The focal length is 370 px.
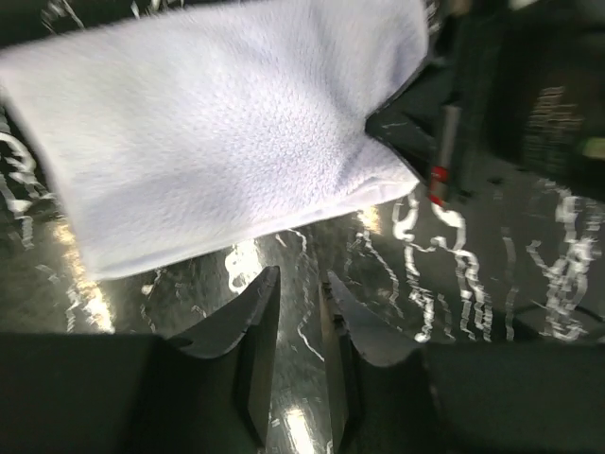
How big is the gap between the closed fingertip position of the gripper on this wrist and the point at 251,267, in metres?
0.106

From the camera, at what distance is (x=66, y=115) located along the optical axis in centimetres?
19.1

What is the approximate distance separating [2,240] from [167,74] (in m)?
0.128

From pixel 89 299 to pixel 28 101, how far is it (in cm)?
11.3

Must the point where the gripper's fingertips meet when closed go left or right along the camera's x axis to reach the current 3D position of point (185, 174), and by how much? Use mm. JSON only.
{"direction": "left", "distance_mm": 66}

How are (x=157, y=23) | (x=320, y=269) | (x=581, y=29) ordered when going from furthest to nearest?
(x=320, y=269) → (x=157, y=23) → (x=581, y=29)

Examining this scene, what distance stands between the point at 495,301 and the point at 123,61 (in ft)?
1.115

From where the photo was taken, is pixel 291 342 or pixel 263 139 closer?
pixel 263 139

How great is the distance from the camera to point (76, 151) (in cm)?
19.5

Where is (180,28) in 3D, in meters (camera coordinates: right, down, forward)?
(-0.067, -0.110, 0.199)

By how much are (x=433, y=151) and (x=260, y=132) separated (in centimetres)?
10.2

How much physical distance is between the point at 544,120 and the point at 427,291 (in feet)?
0.650

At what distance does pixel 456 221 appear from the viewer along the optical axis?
0.300 meters

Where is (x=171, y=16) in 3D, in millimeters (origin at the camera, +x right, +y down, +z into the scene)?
(-72, -116, 198)

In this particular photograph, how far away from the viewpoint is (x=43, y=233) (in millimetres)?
205

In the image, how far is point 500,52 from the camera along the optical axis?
0.131 m

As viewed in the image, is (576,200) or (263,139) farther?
(576,200)

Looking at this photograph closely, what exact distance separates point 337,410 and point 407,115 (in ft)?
0.544

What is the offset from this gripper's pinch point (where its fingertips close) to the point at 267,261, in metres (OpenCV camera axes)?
(-0.023, 0.002, 0.103)

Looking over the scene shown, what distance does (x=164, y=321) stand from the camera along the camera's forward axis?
23.6 cm

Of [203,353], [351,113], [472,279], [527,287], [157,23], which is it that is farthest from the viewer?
[527,287]

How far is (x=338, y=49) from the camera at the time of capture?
22.8cm

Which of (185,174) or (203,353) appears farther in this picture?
(185,174)

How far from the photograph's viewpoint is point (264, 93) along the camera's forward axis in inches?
8.51

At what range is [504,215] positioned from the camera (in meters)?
0.317

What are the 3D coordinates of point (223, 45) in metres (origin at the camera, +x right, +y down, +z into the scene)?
(-0.045, -0.104, 0.205)

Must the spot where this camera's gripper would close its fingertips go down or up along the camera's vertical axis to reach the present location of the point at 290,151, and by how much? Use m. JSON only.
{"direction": "up", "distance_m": 0.068}
